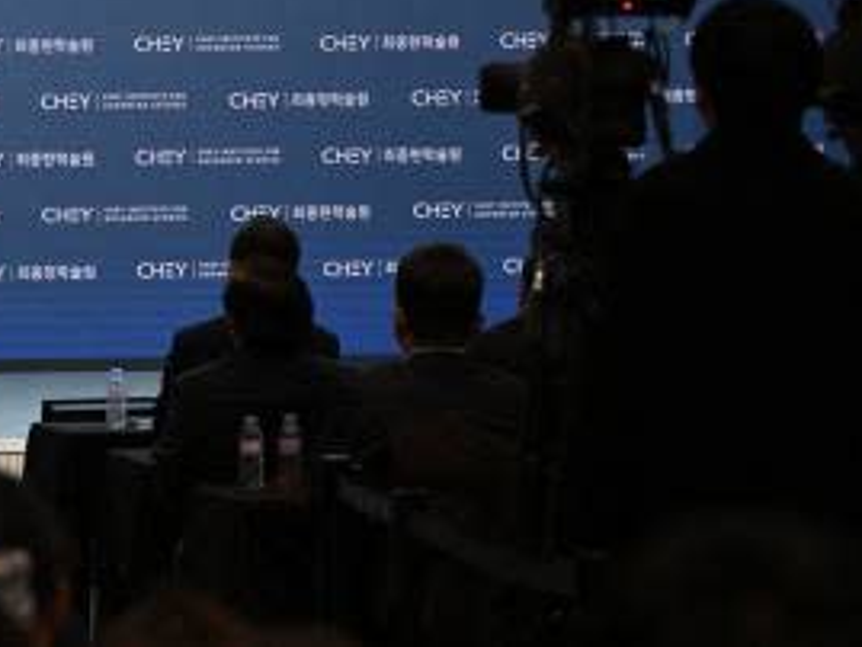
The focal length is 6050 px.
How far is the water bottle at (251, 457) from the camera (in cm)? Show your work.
Edge pixels: (252, 414), (251, 490)
Physical span ≈ 13.0 cm
Span in pixels = √((252 - 251)² + (490 - 414)²) = 76 px
Depth = focal length · physical span / span in pixels = 6050 · 13.0 / 76 = 1034.9 cm
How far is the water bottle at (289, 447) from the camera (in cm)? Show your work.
Edge pixels: (289, 412), (289, 491)
Physical span ≈ 13.5 cm
Span in pixels = 491 - 412 = 79 px
Depth = focal length · physical span / span in pixels = 6050 · 13.5 / 79 = 1033.9 cm
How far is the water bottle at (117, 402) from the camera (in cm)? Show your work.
Edge pixels: (117, 365), (117, 431)
Physical span ≈ 14.2 cm
Span in pixels = 431 - 365 = 66 px
Depth = focal length · physical span / span in pixels = 6050 · 14.2 / 66 = 1301.7 cm
